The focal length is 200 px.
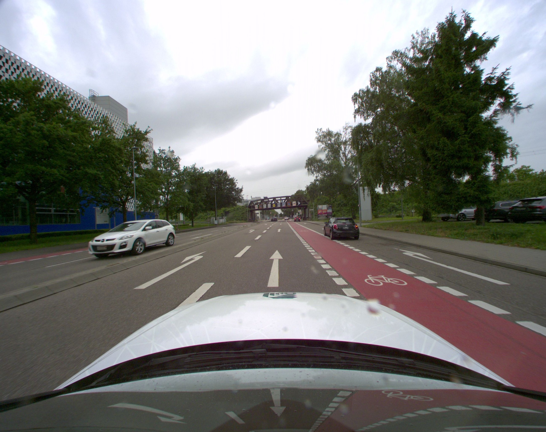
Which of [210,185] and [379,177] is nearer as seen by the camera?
[379,177]

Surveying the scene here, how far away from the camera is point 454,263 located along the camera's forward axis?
20.5ft

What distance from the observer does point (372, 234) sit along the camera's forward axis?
567 inches

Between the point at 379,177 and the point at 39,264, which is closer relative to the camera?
the point at 39,264

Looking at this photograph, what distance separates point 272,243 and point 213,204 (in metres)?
46.3

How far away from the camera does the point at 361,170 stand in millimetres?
19082

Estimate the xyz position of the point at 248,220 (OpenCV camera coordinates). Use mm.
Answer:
(-10795, 2073, 76721)

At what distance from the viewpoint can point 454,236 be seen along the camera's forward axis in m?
10.5

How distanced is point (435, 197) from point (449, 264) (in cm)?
745

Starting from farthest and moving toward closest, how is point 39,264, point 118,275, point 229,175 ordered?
point 229,175, point 39,264, point 118,275

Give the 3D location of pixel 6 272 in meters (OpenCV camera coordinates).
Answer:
(-9.82, 2.07, 7.42)

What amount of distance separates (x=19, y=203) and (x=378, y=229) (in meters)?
35.3

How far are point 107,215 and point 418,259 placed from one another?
123ft

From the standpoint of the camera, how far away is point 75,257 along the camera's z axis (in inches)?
408

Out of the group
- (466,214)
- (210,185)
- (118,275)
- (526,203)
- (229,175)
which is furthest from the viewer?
(229,175)

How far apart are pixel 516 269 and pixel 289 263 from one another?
6.22 meters

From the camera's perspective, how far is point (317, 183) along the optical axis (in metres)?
41.7

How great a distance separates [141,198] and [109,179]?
6741 mm

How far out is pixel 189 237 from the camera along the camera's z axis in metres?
18.8

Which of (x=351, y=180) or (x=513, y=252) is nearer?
(x=513, y=252)

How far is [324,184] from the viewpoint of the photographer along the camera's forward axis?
35934 millimetres

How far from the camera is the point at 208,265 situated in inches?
259

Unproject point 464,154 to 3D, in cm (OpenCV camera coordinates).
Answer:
(946, -301, 1030)
